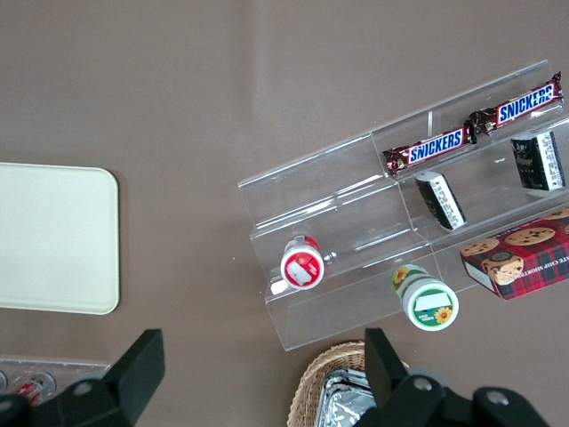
**How far from the camera would you say point 320,15 is? (in cm)**
52.5 centimeters

**Checking: how far is point 285,97 from my camera right now? (in cm)**
54.6 centimeters

**Is point 174,28 less than 100 centimeters from the camera?**
Yes

**Say the depth of point 97,118. (in cm)**
57.0 centimeters

